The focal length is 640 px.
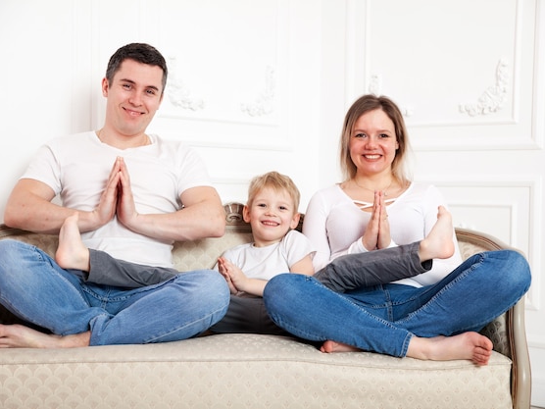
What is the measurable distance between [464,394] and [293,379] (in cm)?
48

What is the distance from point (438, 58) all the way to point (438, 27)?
0.45 ft

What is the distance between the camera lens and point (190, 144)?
2.86 meters

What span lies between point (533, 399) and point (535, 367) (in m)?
0.13

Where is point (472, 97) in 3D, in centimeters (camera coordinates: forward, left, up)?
(284, -89, 47)

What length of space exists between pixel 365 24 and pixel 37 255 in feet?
6.54

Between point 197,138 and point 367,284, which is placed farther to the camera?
point 197,138

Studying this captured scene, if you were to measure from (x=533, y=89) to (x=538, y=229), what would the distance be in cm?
59

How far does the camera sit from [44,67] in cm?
252

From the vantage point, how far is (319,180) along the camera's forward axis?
10.8 ft

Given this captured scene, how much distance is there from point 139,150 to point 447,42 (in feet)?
4.91

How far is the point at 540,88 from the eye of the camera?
8.77ft

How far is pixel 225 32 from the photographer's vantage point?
9.79 feet

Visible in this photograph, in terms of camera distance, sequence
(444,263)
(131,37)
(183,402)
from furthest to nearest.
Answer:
(131,37), (444,263), (183,402)

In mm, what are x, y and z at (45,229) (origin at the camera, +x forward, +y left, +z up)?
(2085, 740, -80)

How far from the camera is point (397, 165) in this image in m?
2.39

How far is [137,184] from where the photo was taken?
225 cm

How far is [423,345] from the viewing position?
180cm

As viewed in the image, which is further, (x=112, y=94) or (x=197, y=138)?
(x=197, y=138)

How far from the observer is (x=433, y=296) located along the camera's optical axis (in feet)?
6.20

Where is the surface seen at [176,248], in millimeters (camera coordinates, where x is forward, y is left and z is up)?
(2426, 363, -167)

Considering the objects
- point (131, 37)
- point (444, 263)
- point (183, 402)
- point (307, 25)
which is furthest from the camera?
point (307, 25)
